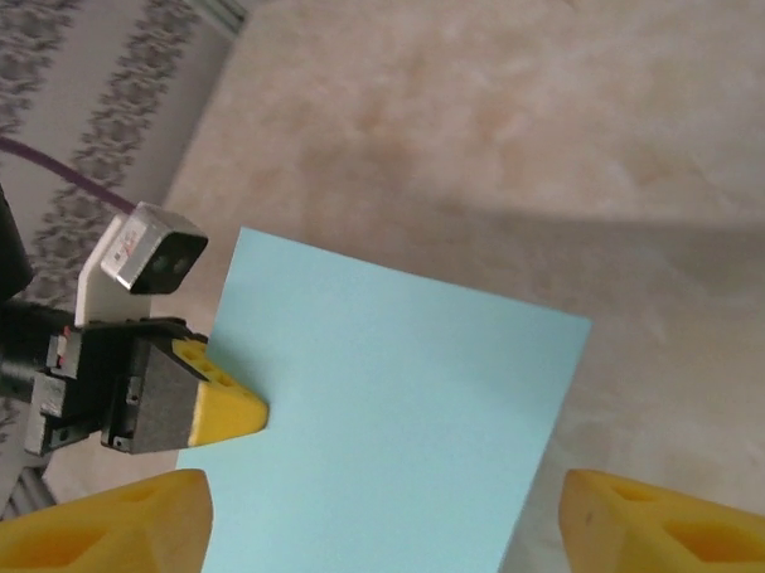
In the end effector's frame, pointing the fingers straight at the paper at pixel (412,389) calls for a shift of 0.01 meters to the right and 0.06 meters down.
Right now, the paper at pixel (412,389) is 0.13 meters from the gripper tips.
